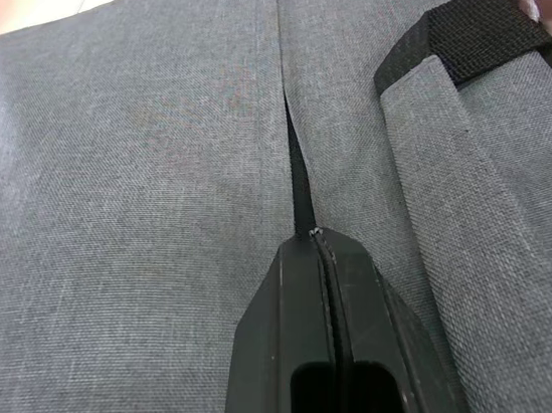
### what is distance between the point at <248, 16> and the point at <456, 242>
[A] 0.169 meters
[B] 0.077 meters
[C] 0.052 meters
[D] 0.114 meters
D

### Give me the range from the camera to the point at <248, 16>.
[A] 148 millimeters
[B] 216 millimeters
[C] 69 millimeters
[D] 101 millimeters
A

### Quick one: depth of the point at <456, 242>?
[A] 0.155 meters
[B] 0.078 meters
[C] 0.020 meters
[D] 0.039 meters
B

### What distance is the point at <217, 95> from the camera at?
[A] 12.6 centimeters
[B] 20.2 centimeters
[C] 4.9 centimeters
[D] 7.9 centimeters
A

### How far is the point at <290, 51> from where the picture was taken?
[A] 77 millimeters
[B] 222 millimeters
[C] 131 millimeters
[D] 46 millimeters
C

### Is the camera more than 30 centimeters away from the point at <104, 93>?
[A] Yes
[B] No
B

